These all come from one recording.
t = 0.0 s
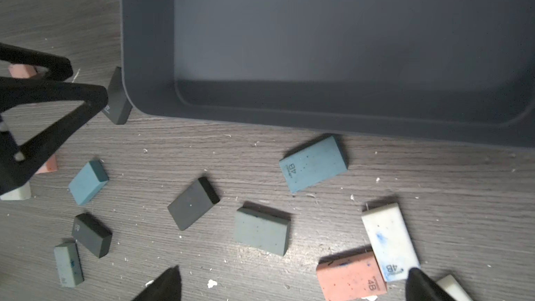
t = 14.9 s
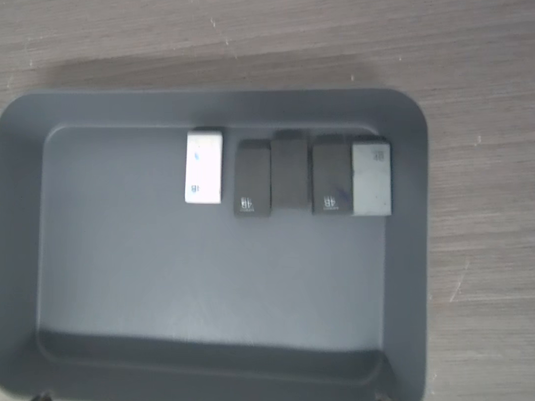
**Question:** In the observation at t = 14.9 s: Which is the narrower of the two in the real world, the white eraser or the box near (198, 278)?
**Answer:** The white eraser

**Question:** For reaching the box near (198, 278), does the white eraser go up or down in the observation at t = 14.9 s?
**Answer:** Down

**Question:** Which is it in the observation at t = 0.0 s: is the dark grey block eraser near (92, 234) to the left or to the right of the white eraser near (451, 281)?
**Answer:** Left

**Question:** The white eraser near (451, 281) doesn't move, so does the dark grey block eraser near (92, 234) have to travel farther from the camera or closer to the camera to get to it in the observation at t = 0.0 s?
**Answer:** Closer

